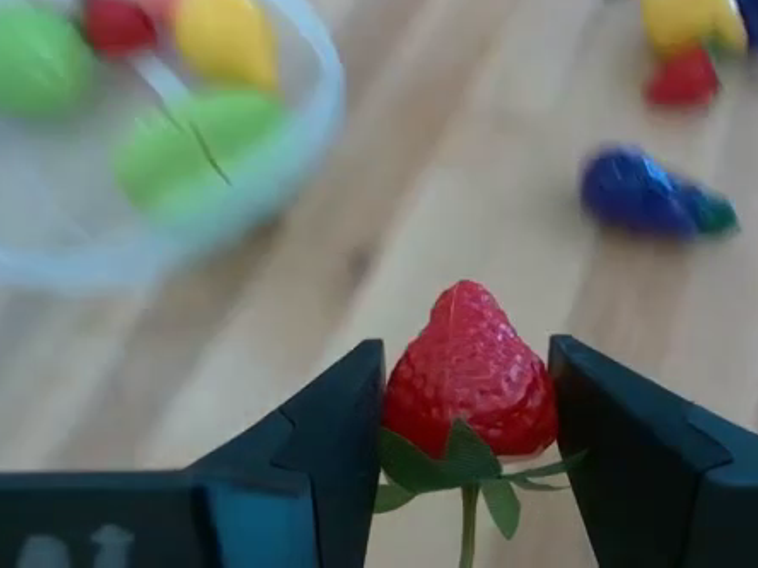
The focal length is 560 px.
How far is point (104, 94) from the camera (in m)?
0.269
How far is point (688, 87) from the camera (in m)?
0.284
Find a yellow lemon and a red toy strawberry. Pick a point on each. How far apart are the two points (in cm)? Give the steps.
Yellow lemon: at (224, 33), depth: about 24.1 cm
Red toy strawberry: at (118, 23), depth: about 25.6 cm
Difference across the image: about 5.6 cm
Depth difference = 25.6 - 24.1 = 1.5 cm
Distance = sqrt(difference across the image^2 + depth difference^2) = sqrt(5.6^2 + 1.5^2) = 5.8 cm
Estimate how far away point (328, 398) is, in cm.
7.8
